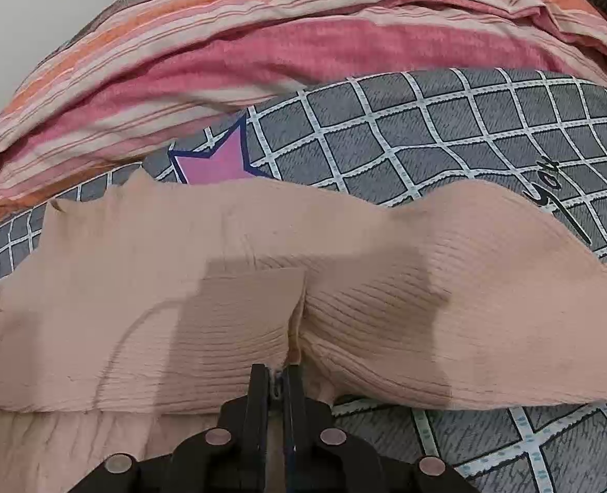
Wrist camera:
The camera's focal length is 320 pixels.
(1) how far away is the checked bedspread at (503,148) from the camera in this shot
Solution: 20.0 centimetres
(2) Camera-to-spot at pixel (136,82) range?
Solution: 24.9 centimetres
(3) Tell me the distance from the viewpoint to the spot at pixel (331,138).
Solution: 22.8 centimetres
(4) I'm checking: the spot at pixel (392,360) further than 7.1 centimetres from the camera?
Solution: yes
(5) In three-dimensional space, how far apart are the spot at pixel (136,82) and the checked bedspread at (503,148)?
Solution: 31.9 centimetres
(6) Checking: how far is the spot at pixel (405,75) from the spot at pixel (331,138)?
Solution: 8.4 centimetres
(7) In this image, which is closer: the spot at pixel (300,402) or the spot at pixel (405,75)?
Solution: the spot at pixel (300,402)
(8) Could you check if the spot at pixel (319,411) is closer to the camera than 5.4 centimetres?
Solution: no
